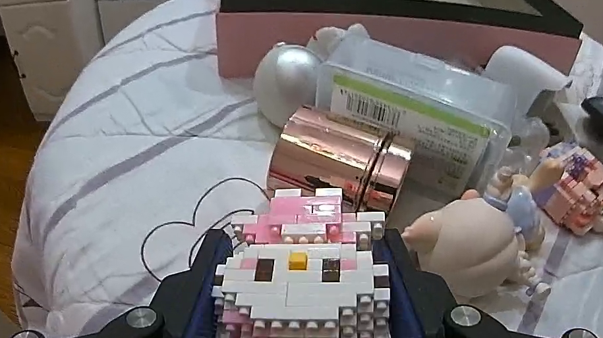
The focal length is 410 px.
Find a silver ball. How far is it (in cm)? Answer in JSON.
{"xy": [288, 72], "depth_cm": 20.7}
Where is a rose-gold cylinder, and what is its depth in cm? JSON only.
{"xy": [317, 152], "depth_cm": 15.6}
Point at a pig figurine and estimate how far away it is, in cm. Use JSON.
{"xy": [467, 241], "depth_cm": 13.3}
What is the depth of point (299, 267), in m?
0.09
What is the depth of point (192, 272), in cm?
9.1
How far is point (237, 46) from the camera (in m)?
0.25
